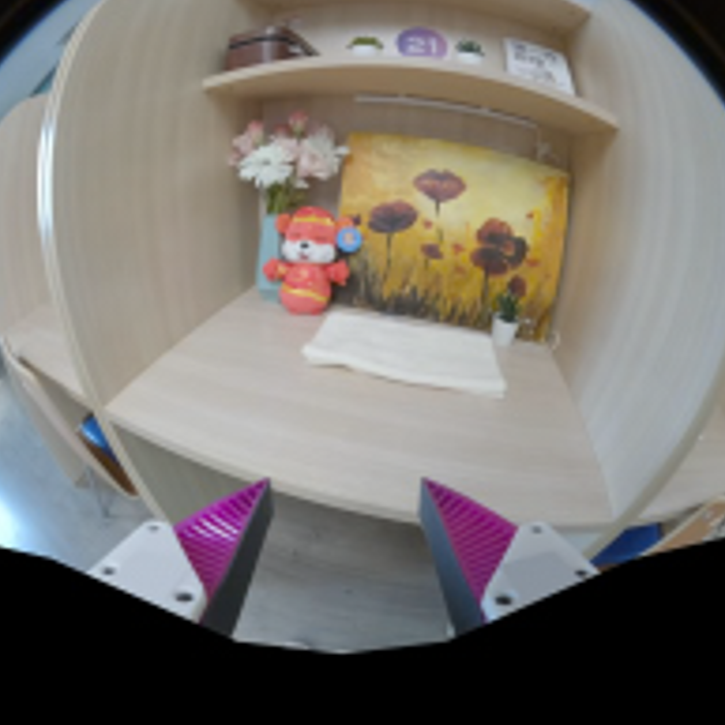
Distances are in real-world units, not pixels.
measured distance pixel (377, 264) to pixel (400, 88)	38.6 cm
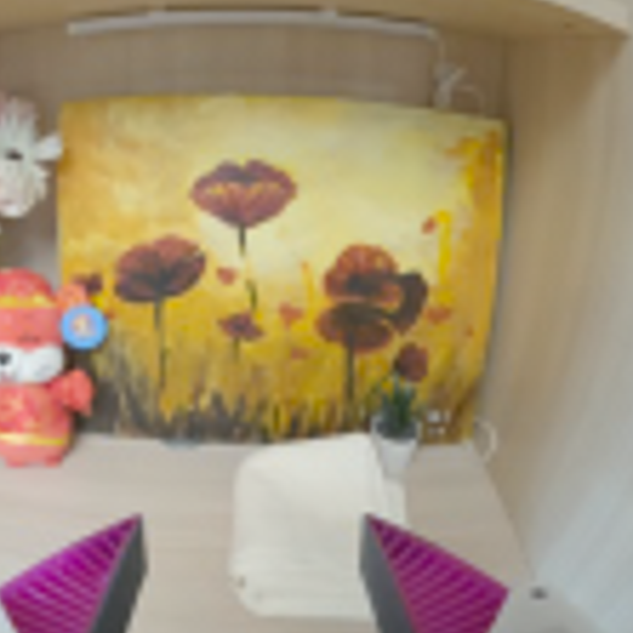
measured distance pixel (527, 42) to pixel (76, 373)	60.7 cm
